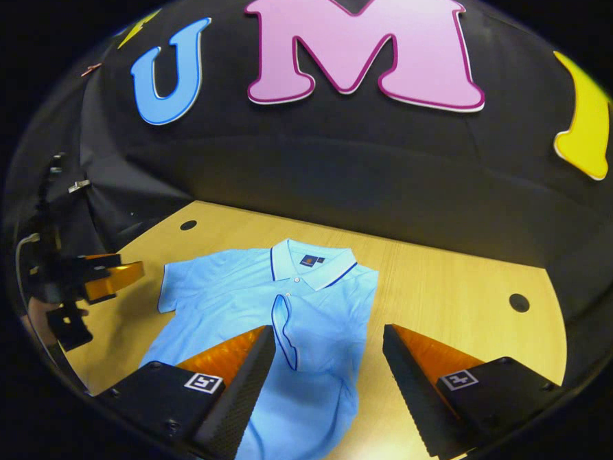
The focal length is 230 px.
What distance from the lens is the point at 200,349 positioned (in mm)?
257

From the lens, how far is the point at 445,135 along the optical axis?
0.24m

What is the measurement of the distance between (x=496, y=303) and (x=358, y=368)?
280 millimetres

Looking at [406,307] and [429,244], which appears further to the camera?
[429,244]

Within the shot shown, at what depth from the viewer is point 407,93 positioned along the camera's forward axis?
219 millimetres

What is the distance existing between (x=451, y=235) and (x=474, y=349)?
25.9 cm

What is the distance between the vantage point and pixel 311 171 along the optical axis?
0.40m

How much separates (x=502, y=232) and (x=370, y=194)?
0.29 m

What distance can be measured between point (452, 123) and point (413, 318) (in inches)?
13.15

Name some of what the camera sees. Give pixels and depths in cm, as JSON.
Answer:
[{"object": "light blue polo shirt", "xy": [228, 303], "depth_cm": 33.4}, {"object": "wooden table", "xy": [454, 290], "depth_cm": 31.5}]

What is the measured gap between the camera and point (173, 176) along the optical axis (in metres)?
0.59

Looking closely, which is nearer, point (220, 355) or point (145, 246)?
point (220, 355)

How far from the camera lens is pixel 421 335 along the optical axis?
4.36 inches

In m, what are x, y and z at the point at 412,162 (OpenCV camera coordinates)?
(0.163, -0.122, 0.301)

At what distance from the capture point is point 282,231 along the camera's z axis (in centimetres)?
52.9

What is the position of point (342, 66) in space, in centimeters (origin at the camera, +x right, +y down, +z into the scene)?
(4.2, -25.7, 22.2)

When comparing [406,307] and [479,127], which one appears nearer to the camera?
[479,127]

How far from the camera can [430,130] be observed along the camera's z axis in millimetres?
247
